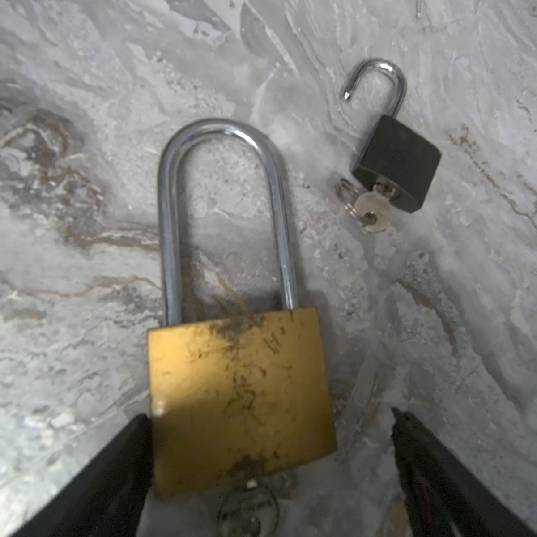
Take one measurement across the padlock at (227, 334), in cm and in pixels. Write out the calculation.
Real size ≈ 11.8 cm
Edge pixels: (197, 121), (248, 479)
Apparent size = √((248 − 197)² + (479 − 121)²) = 362 px
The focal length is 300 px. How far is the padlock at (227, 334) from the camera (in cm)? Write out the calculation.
Distance = focal length × real size ÷ apparent size = 300 × 11.8 ÷ 362 = 9.8 cm
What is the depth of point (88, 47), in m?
0.116
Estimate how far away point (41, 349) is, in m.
0.096
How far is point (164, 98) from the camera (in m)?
0.119
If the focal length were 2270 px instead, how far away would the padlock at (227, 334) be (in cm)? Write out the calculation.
Distance = focal length × real size ÷ apparent size = 2270 × 11.8 ÷ 362 = 74.0 cm
